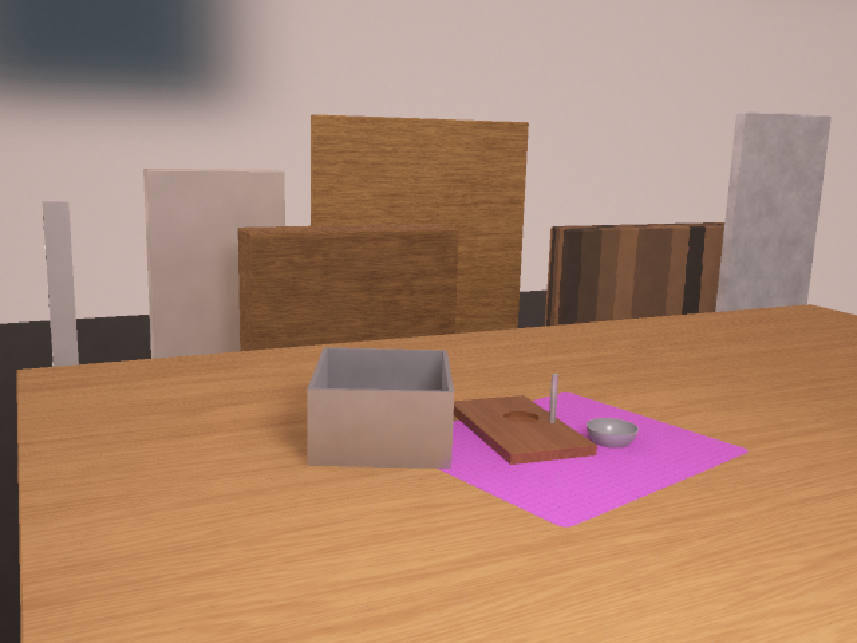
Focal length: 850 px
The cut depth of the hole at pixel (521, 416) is 0.7 cm.
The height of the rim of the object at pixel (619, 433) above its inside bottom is 1.9 cm.
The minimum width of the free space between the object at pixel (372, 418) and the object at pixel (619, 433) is 18.3 cm.
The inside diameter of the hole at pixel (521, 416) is 4.8 cm.
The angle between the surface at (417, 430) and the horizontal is 90 deg.
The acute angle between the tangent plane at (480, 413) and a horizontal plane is 0 deg.
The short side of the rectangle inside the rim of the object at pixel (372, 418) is 16.0 cm.
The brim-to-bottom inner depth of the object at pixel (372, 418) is 8.9 cm.
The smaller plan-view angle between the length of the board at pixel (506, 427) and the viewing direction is 20 deg.
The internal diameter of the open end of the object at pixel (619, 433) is 6.6 cm.
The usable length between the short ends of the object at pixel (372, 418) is 18.5 cm.
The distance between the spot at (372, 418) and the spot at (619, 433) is 35.5 cm.
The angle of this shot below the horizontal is 13 deg.
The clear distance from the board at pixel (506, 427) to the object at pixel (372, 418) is 1.2 cm.
